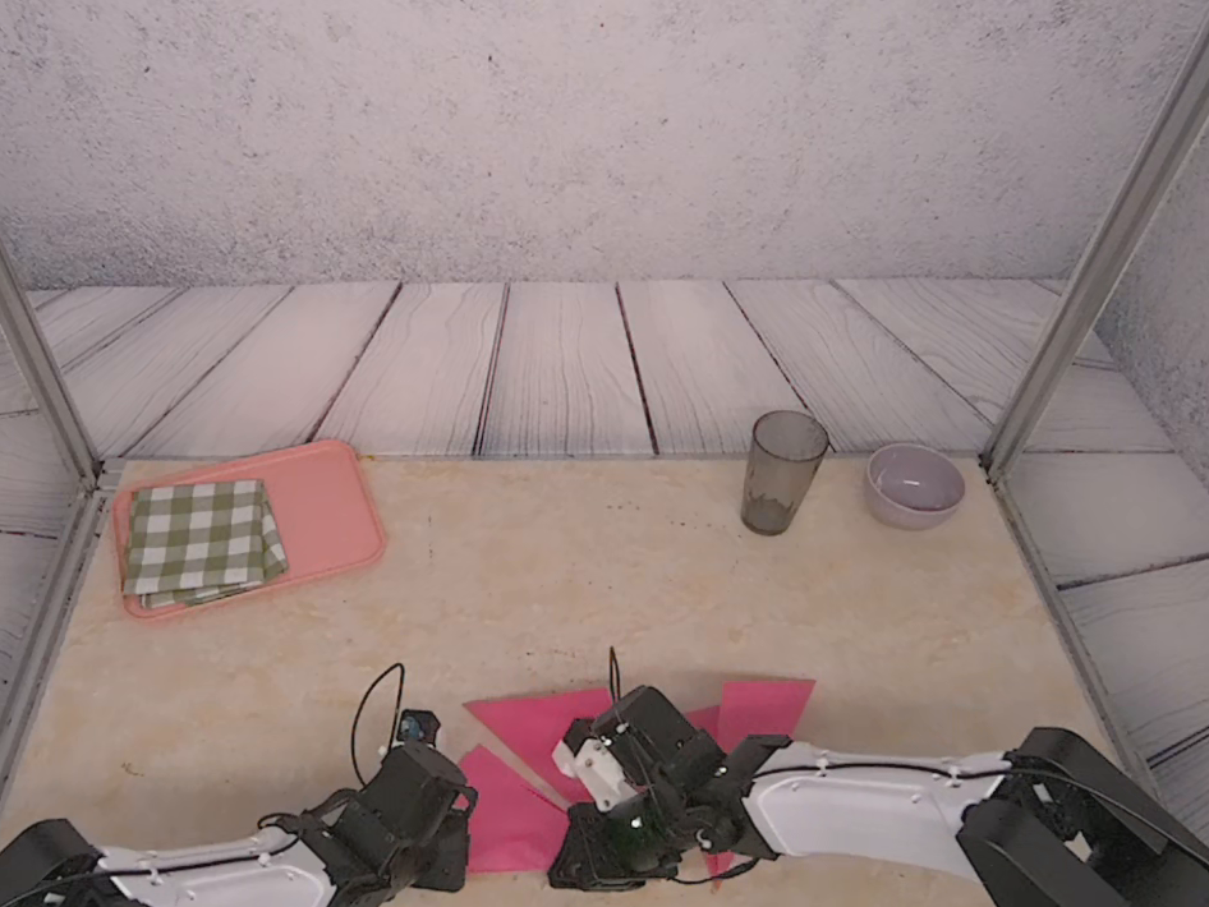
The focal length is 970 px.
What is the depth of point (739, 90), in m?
0.922
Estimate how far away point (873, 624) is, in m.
1.079
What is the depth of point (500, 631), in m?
1.073
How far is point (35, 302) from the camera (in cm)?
109.4
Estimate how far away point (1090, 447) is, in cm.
110.0
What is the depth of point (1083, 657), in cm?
109.6
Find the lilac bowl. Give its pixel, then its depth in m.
(909, 484), 1.165 m
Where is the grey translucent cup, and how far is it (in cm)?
(785, 455), 107.0 cm
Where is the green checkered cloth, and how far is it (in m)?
(185, 546), 1.139 m
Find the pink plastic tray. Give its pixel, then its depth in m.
(326, 496), 1.206 m
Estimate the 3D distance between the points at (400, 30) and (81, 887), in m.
0.760
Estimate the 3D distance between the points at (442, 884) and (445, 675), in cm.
26.5
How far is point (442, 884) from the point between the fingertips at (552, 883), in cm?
11.3
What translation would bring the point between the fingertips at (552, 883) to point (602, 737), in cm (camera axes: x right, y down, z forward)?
3.1, -15.6, -11.6
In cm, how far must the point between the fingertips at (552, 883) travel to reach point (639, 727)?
22.8
